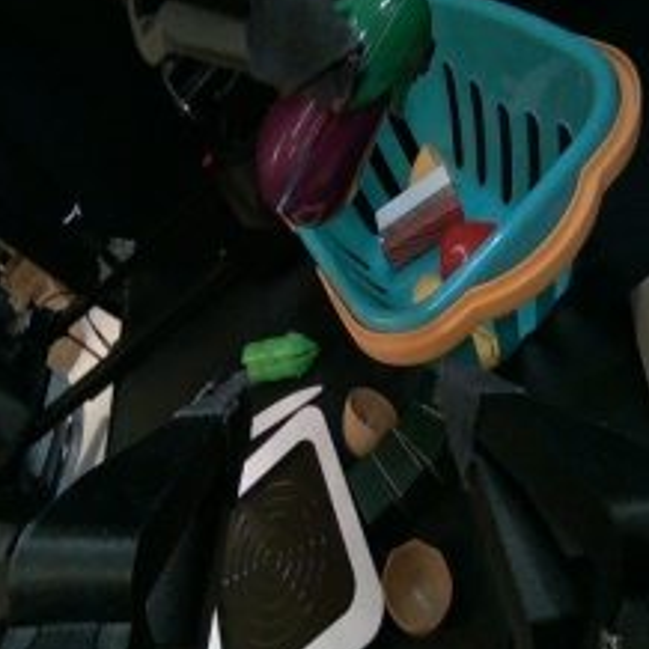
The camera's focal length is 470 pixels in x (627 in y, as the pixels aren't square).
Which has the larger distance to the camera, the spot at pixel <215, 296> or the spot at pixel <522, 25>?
the spot at pixel <215, 296>
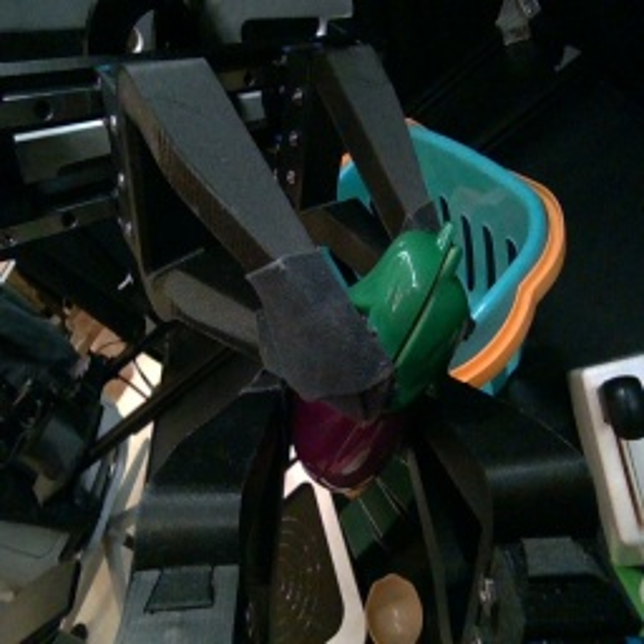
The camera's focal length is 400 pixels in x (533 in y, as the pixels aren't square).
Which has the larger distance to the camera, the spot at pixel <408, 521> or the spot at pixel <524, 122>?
the spot at pixel <524, 122>
